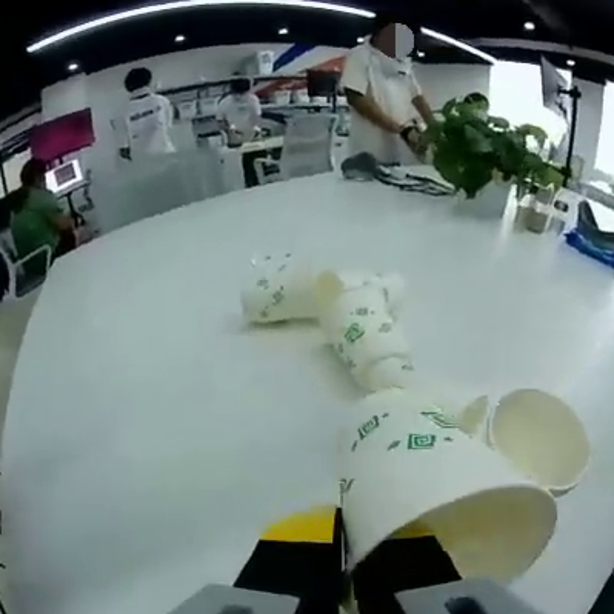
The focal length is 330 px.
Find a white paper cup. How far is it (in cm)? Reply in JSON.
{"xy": [276, 296], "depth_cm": 35.1}
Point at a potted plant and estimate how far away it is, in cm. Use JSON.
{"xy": [483, 154], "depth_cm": 60.8}
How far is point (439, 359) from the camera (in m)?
0.343
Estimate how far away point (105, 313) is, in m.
0.425
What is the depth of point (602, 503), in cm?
19.9
